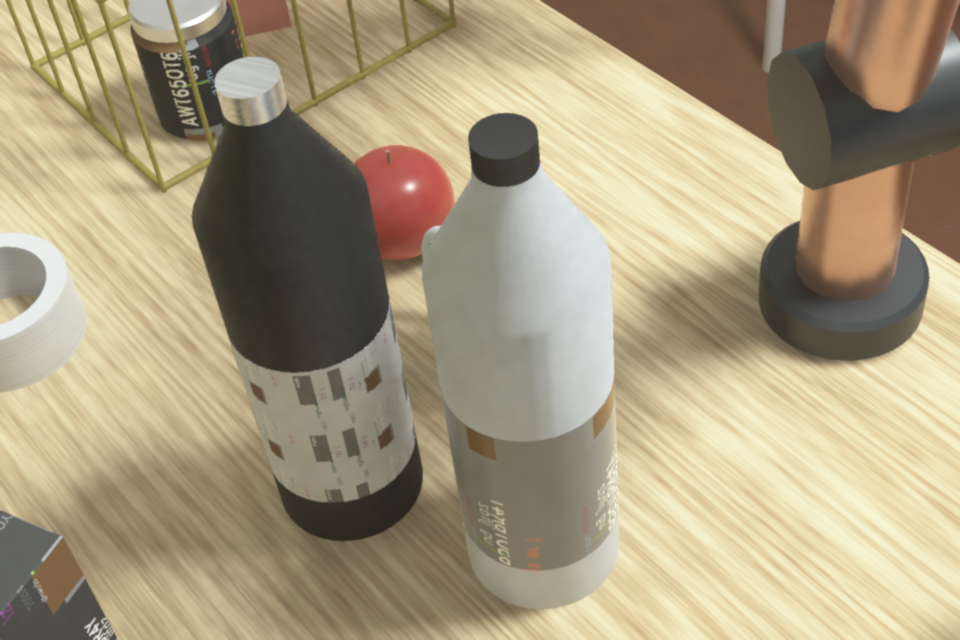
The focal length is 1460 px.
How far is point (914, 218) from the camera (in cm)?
209.6
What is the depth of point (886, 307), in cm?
90.0
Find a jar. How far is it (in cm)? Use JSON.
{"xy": [168, 64], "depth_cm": 105.9}
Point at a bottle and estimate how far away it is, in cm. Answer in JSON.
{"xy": [526, 373], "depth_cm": 66.6}
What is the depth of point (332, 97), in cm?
114.1
